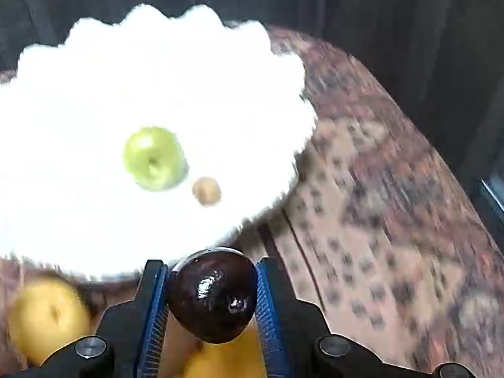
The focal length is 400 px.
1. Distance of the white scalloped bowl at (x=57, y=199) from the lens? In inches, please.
12.3 in
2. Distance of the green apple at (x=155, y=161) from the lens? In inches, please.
11.4 in
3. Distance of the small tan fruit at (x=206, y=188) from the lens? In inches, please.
11.3 in
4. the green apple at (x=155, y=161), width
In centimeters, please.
4.2 cm
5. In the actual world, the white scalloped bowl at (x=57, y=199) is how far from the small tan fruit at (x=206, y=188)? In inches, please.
4.9 in
